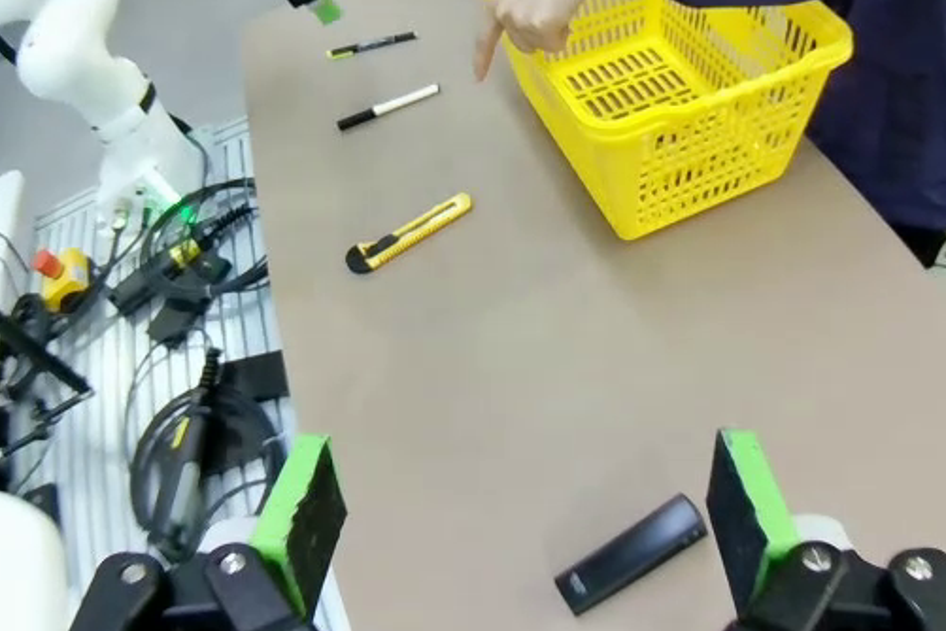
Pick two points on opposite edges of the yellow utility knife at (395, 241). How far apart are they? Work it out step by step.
Real span ≈ 14.1 cm
Endpoints: (349, 265), (471, 204)
Span in pixels = sqrt((471 - 349)^2 + (265 - 204)^2) = 136 px
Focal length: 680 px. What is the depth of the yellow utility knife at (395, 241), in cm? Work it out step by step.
Distance = focal length * real span / span in pixels = 680 * 14.1 / 136 = 70.5 cm
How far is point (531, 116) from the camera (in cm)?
79.3
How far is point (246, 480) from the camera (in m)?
0.713
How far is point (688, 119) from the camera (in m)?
0.503
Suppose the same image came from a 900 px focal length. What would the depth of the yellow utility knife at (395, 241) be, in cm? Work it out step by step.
Distance = focal length * real span / span in pixels = 900 * 14.1 / 136 = 93.3 cm
